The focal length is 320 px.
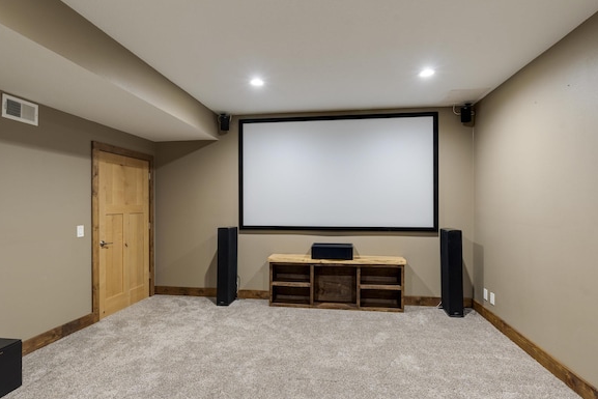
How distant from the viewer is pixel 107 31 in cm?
242

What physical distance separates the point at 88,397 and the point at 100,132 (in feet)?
9.30

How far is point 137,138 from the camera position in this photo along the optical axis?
4.53 metres

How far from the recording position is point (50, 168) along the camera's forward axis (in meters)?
3.20

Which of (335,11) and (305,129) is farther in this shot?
(305,129)

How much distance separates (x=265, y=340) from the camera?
3222 millimetres

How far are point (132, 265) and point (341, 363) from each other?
319 centimetres

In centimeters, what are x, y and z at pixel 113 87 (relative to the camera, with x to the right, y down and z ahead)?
(-152, -92, 264)

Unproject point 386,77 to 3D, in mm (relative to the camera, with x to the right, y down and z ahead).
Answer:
(891, -1249, 3244)

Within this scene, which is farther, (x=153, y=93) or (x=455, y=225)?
(x=455, y=225)

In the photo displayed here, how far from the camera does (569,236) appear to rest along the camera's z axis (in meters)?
2.40

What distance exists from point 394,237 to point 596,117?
258cm

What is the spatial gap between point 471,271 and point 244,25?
3.94 m

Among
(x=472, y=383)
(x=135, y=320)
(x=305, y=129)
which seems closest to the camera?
(x=472, y=383)

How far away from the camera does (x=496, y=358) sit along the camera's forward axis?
111 inches

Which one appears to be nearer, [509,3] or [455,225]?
[509,3]

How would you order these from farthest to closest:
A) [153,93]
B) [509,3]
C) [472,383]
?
[153,93]
[472,383]
[509,3]

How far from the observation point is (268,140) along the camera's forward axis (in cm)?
465

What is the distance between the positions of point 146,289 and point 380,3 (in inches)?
184

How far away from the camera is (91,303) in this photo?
12.2ft

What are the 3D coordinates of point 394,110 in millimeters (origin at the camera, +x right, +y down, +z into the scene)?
(1312, -1225, 4367)

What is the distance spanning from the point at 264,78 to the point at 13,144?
2.33 metres

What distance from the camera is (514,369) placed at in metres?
2.62
